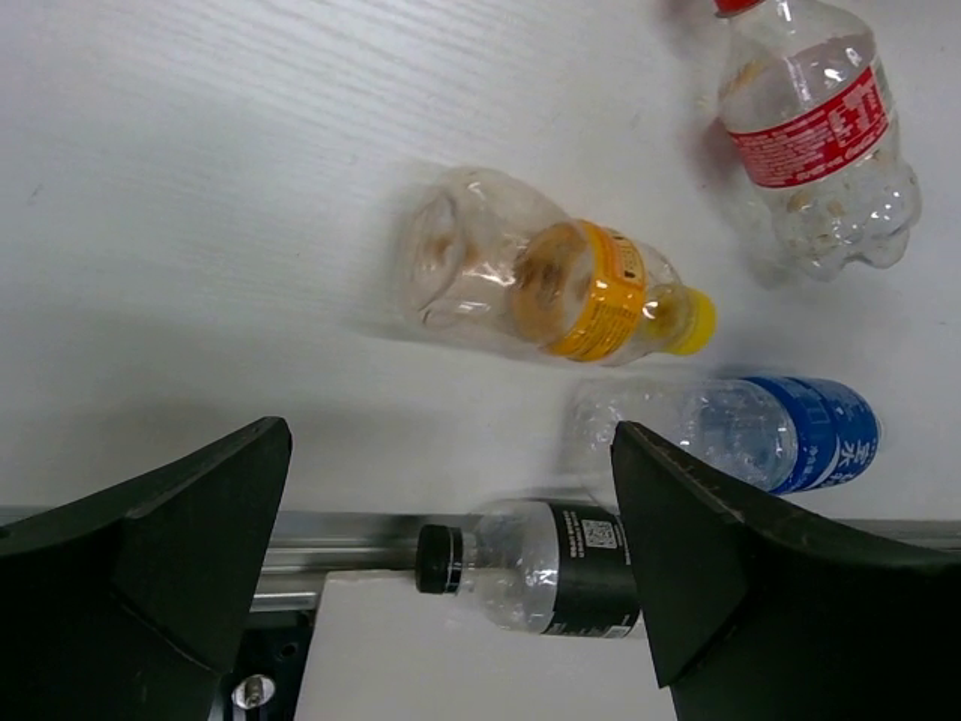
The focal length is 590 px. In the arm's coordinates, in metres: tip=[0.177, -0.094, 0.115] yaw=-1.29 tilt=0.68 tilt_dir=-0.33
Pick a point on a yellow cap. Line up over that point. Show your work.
Yellow cap: at (701, 323)
Going straight down, the gripper lands at: (348, 326)
Gap right in the image ~ 0.150 m
Gap up in the image ~ -0.006 m
Image right, in the arm's axes = (cos(yaw), sin(yaw)) = (cos(-1.29), sin(-1.29)) = (0.277, -0.961)
Image up, in the arm's axes = (-sin(yaw), cos(yaw)) = (0.961, 0.277)
Move = gap right * image right + gap up * image up = 0.150 * (0.277, -0.961) + (-0.006) * (0.961, 0.277) = (0.036, -0.146) m
Target = tip + move = (0.177, -0.094) + (0.036, -0.146) = (0.213, -0.240) m
Distance to move = sqrt(0.036**2 + (-0.146)**2) = 0.150 m
Lined up to begin with (within 0.02 m)? 0.150 >= 0.02, so no
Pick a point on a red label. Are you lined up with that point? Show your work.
Red label: at (792, 153)
Going straight down, the gripper lands at: (348, 326)
Gap right in the image ~ 0.183 m
Gap up in the image ~ 0.067 m
Image right, in the arm's axes = (cos(yaw), sin(yaw)) = (cos(-1.29), sin(-1.29)) = (0.277, -0.961)
Image up, in the arm's axes = (-sin(yaw), cos(yaw)) = (0.961, 0.277)
Move = gap right * image right + gap up * image up = 0.183 * (0.277, -0.961) + 0.067 * (0.961, 0.277) = (0.115, -0.157) m
Target = tip + move = (0.177, -0.094) + (0.115, -0.157) = (0.292, -0.251) m
Distance to move = sqrt(0.115**2 + (-0.157)**2) = 0.195 m
Lined up (within 0.02 m)? 0.195 >= 0.02, so no
